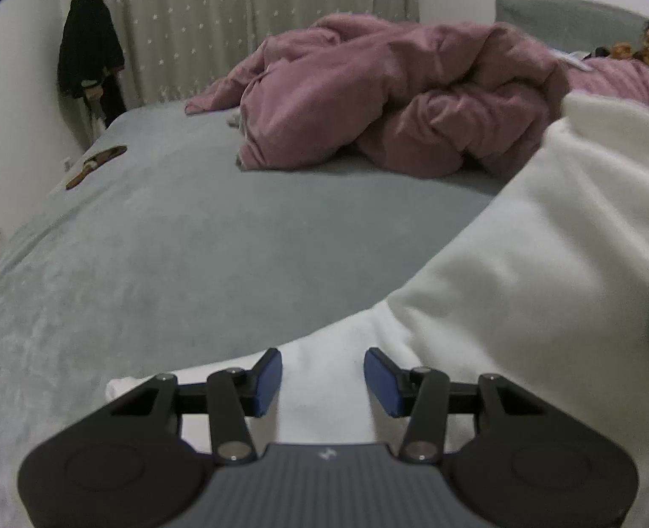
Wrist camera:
Input: distance camera the brown hairbrush at (95,166)
Options: 22.9 inches | 10.7 inches
Output: 22.9 inches
Input: Given 8.8 inches, is the point at (298,147) nearer the camera than that?
Options: No | Yes
Output: No
Input: Checking: how far is the grey bed at (193,253) from my camera right now?
Options: 46.6 inches | 95.2 inches | 11.2 inches | 22.8 inches
Output: 11.2 inches
Input: What is the distance between the grey bed at (193,253) and the brown hairbrush at (95,166), measured point to point?
Options: 22.2 inches | 13.3 inches
Output: 22.2 inches
Input: Say which is more distant from the camera: the crumpled pink duvet at (384,105) or the point at (521,62).
Options: the point at (521,62) | the crumpled pink duvet at (384,105)
Output: the crumpled pink duvet at (384,105)
